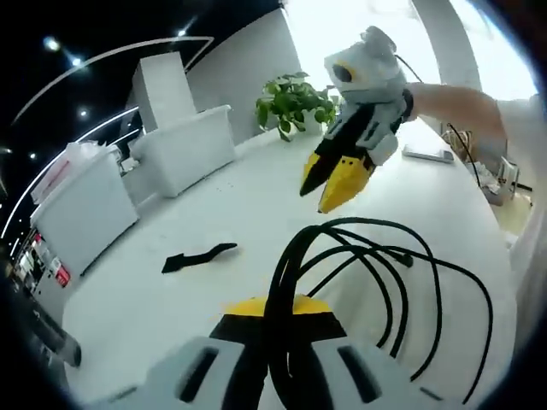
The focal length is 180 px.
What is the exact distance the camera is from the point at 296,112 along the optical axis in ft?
2.275

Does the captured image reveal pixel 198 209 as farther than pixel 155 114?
No

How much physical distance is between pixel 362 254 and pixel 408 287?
0.196 feet

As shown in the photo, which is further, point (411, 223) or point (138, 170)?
point (138, 170)

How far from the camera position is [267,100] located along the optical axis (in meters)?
0.739

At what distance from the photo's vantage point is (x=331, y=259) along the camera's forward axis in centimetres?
18.3

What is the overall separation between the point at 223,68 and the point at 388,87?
135.24 inches

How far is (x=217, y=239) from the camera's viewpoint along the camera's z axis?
0.269 m

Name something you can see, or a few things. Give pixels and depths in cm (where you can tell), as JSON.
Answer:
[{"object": "white desktop", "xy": [256, 196], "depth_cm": 36.1}, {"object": "looped black data cable", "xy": [376, 273]}, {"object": "black Velcro strap", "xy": [198, 259], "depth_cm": 23.6}]

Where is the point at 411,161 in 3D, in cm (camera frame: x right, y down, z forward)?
(30.7, -11.1, 32.7)

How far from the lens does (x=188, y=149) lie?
0.528m

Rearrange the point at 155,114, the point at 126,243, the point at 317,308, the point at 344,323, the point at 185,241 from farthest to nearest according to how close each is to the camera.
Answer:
the point at 155,114
the point at 126,243
the point at 185,241
the point at 344,323
the point at 317,308

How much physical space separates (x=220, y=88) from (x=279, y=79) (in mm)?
2711

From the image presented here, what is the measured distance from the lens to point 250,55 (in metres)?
2.009

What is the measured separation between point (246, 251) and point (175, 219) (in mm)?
262

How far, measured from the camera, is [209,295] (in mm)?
179

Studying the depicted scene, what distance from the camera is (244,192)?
399mm

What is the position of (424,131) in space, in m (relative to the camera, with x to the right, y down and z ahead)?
(0.591, -0.316, 0.507)
